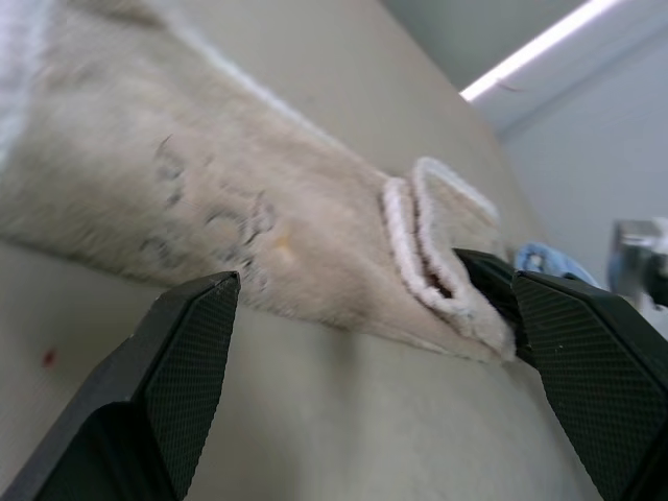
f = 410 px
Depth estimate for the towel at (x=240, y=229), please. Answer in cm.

Its depth is about 14.0 cm.

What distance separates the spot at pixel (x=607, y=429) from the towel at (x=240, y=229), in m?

~0.112 m

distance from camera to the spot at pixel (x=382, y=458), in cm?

Maybe 17.5 cm.

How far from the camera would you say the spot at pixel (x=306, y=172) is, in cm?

Roughly 20.8 cm.

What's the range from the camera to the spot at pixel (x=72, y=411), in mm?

Depth: 56 mm.

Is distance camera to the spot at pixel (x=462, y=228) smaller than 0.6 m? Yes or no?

Yes.

